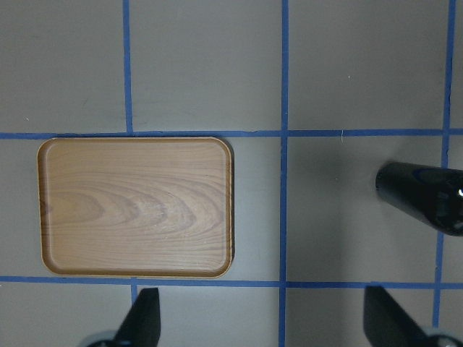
sideways move to the tray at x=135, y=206 (cm; positive means left): +16.9
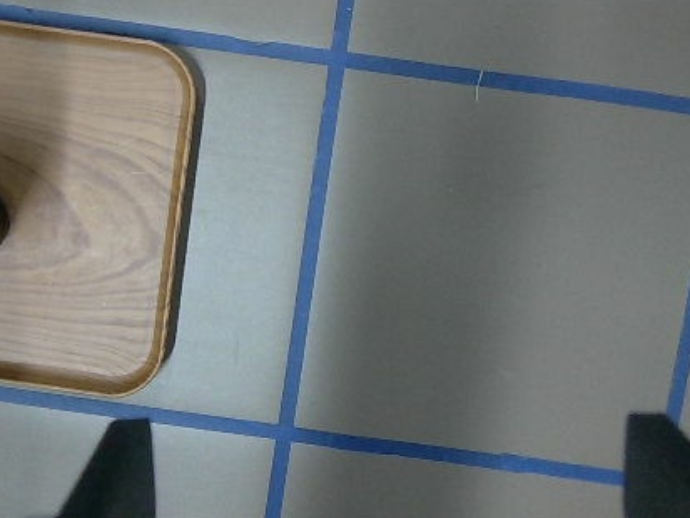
sideways move to the tray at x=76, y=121 (cm; positive means left): +16.6
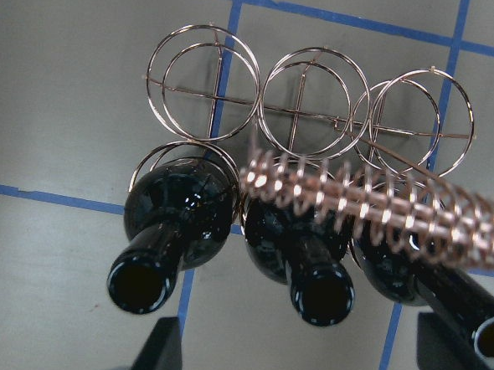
sideways move to the bottle at x=178, y=209 (cm; positive means left): +6.4
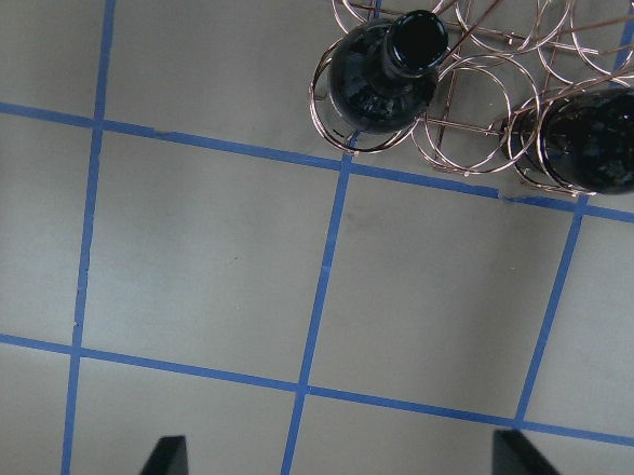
sideways move to the bottle at x=369, y=64 (cm; count left as positive): -2.9
